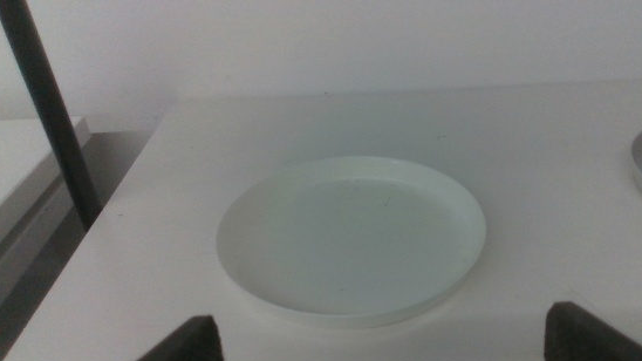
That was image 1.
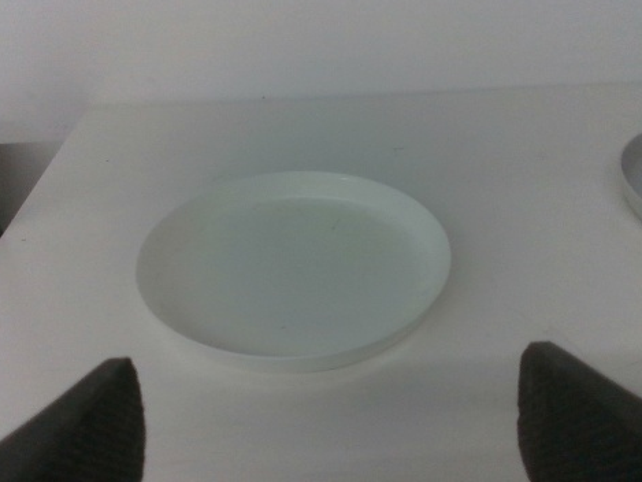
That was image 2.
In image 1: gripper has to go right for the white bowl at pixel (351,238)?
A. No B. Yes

A

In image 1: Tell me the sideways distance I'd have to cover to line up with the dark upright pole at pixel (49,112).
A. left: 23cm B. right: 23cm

A

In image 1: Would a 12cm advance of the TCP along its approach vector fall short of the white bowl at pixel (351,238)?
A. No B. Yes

B

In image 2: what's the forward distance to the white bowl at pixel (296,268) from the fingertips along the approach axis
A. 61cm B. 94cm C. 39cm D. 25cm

D

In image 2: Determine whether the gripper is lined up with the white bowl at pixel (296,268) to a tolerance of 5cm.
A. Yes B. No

B

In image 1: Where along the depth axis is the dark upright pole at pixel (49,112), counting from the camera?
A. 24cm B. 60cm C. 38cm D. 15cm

C

